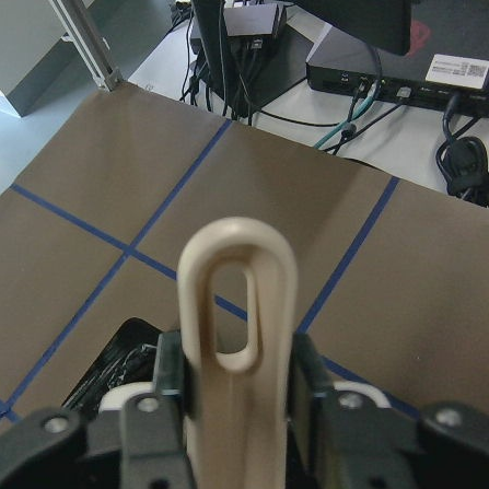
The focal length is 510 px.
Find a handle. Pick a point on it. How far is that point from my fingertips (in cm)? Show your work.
Where the fingertips would meet: pixel (236, 359), depth ~ 15.9 cm
Handle: pixel (236, 416), depth ~ 15.8 cm
Ahead = object depth - fingertip depth = 15.8 - 15.9 = -0.1 cm
Right of the fingertips ~ 0.0 cm
Down from the fingertips ~ 1.7 cm
Straight-line distance = sqrt(ahead**2 + right**2 + down**2) = sqrt((-0.1)**2 + 0.0**2 + 1.7**2) = 1.7 cm
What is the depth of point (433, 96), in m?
0.693
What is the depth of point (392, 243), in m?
0.561
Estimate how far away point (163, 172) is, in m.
0.690
